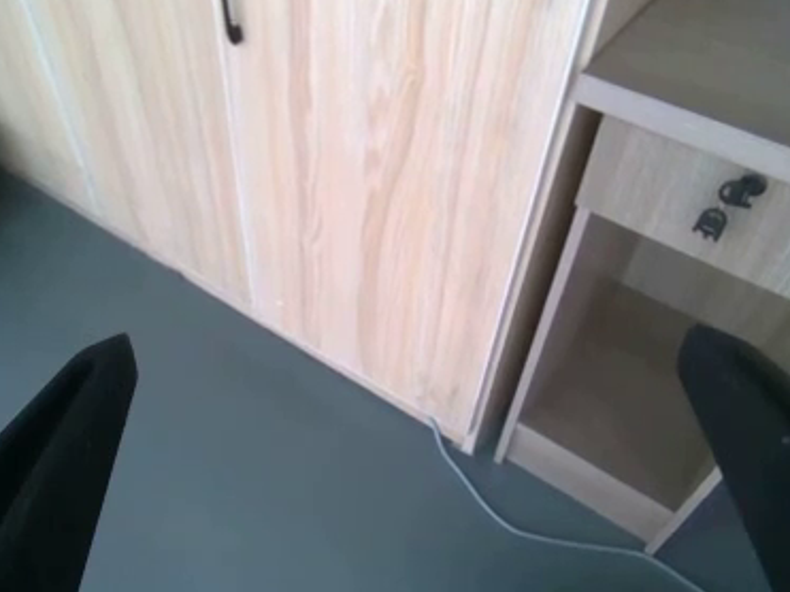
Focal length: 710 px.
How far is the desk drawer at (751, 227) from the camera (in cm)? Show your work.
True span ≈ 9.8 cm
Edges: (734, 274), (770, 180)
Span in the image = √((770 - 734)² + (274 - 180)²) = 101 px
Depth = focal length · true span / span in the image = 710 · 9.8 / 101 = 68.9 cm
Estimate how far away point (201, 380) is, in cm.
130.2
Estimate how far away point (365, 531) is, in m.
1.129
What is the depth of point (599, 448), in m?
1.088
